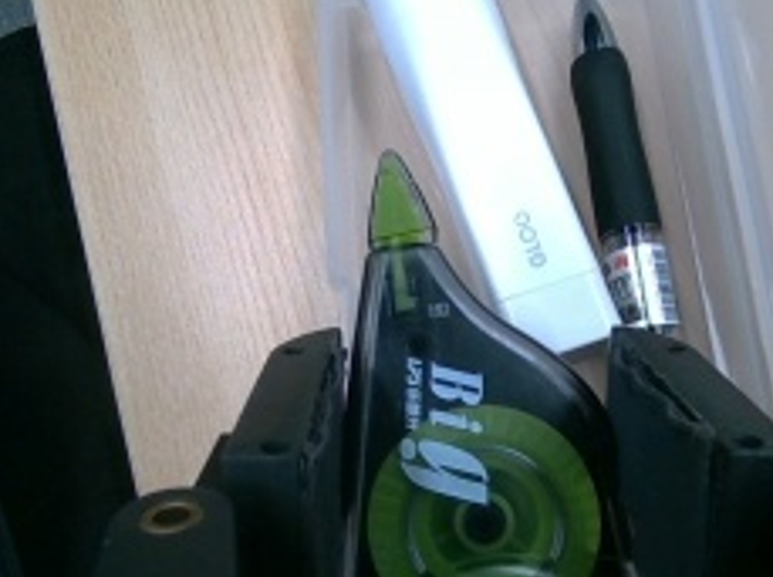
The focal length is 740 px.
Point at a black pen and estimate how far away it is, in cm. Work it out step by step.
Location: (622, 183)
Endpoints: (587, 172), (646, 160)
Apparent size = √((646 − 587)² + (172 − 160)²) = 60 px
Real size ≈ 1.1 cm
Depth = focal length × real size ÷ apparent size = 740 × 1.1 ÷ 60 = 13.6 cm
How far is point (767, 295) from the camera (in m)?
0.140
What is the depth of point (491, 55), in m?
0.135
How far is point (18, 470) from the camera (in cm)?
21.6
